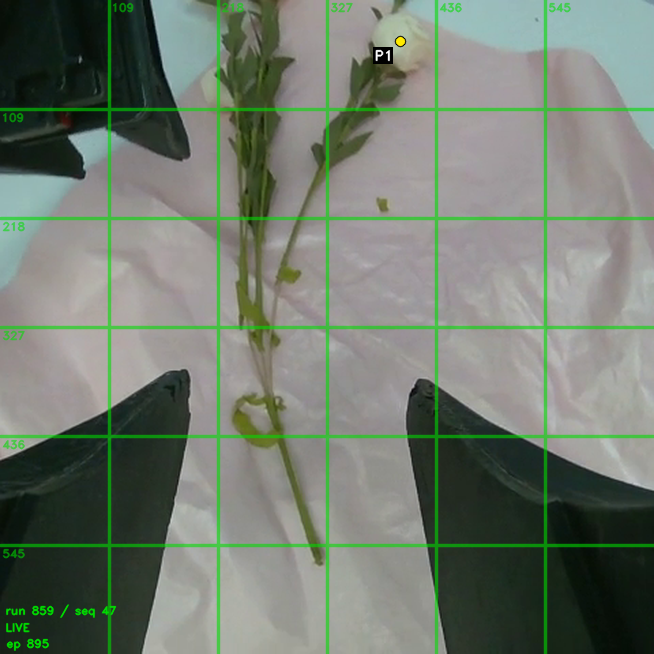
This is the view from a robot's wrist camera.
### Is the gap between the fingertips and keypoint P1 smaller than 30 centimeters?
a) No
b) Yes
a

